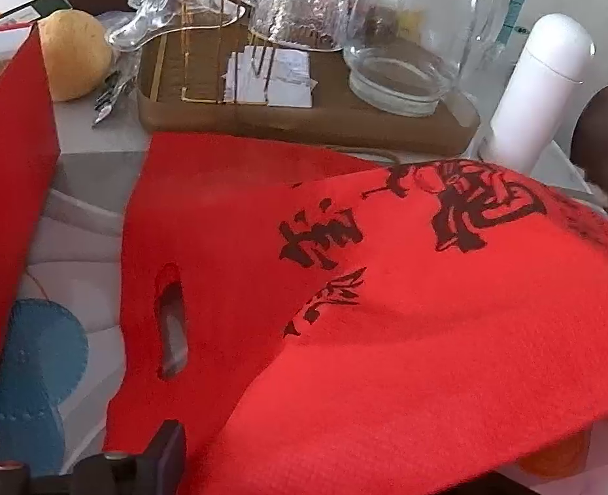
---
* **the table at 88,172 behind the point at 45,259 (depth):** 67 millimetres
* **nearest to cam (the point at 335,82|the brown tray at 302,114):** the brown tray at 302,114
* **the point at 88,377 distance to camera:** 259 millimetres
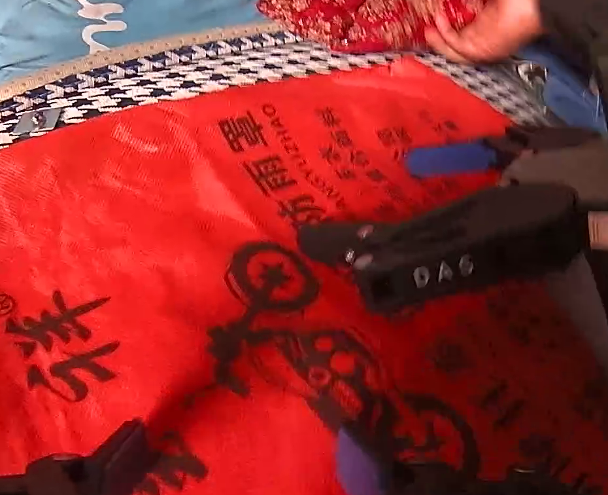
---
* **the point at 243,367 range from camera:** 182 millimetres
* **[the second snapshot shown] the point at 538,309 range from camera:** 228 millimetres
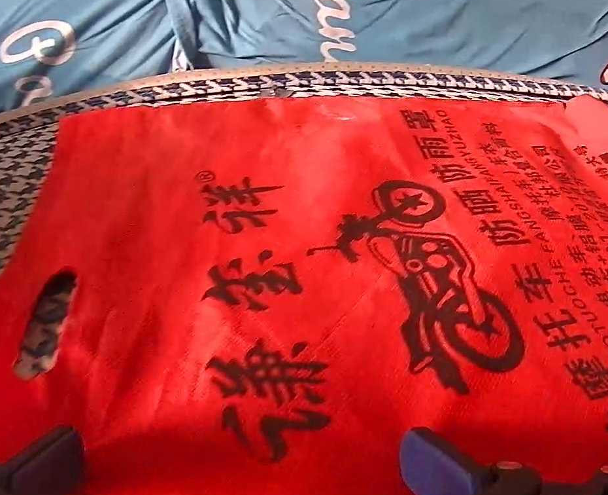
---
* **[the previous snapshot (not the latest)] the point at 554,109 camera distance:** 414 millimetres
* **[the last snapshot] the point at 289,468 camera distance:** 134 millimetres
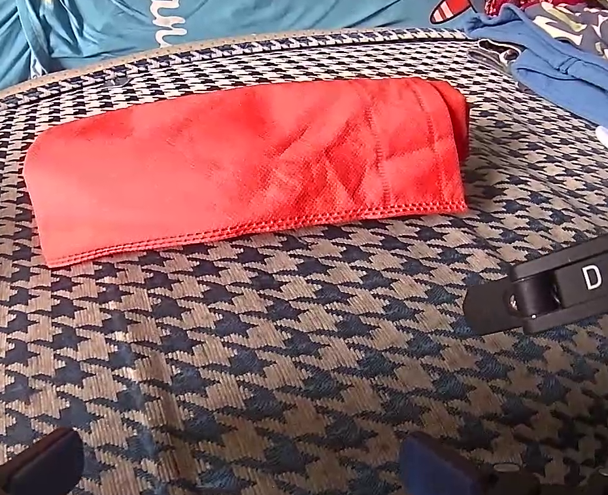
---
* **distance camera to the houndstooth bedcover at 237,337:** 206 millimetres
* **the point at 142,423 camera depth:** 167 millimetres
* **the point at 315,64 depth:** 514 millimetres
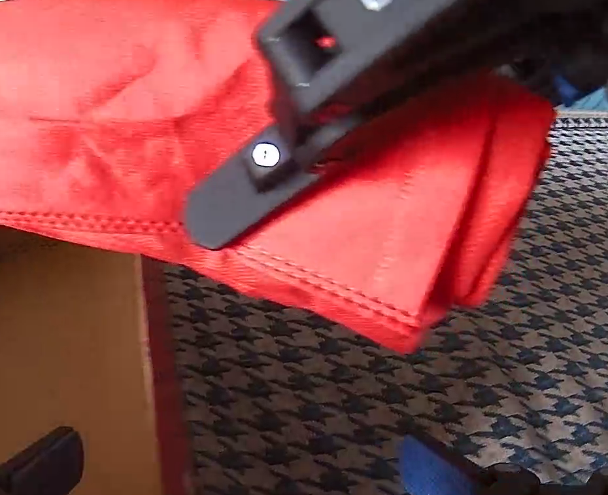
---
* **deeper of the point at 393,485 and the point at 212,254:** the point at 393,485
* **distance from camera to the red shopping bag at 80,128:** 126 millimetres
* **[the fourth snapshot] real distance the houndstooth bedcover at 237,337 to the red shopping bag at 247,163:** 88 millimetres
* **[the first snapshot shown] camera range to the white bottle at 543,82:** 433 millimetres
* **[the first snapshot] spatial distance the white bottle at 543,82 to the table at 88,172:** 436 millimetres
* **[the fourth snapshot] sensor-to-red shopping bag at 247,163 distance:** 241 millimetres
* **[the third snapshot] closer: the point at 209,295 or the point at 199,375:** the point at 199,375
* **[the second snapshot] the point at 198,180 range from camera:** 246 millimetres
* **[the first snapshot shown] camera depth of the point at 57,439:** 229 millimetres
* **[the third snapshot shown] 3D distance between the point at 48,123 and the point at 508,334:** 429 millimetres
